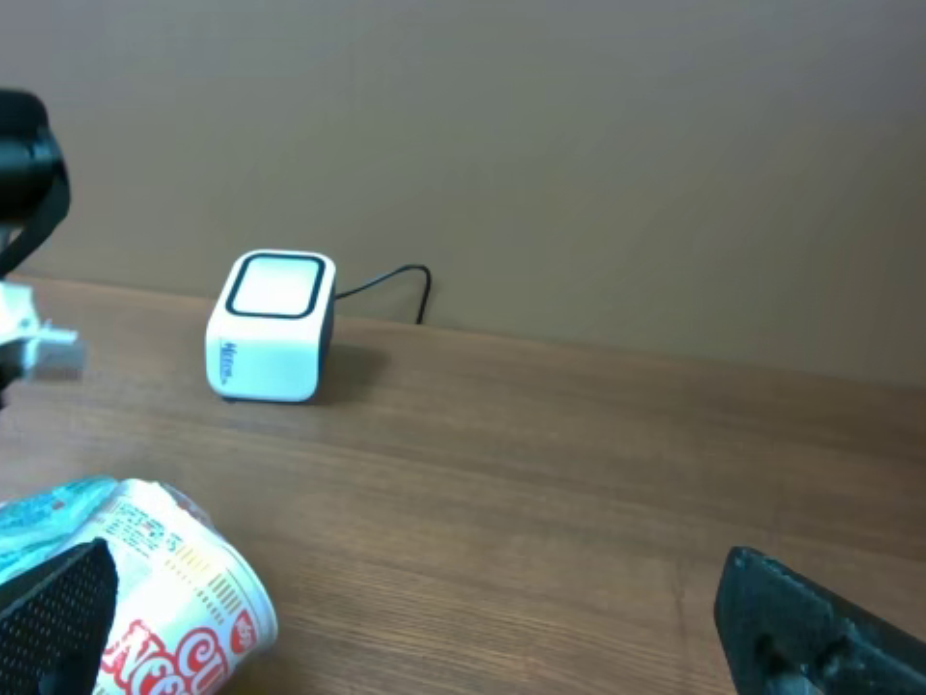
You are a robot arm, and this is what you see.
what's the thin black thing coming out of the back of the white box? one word Cable
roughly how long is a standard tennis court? A standard tennis court is about 23.8 m long.
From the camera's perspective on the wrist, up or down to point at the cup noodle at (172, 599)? Down.
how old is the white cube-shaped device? Can't tell from a photo
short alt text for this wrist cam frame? Gripper over a wooden tabletop
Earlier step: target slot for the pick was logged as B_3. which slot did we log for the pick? B_3
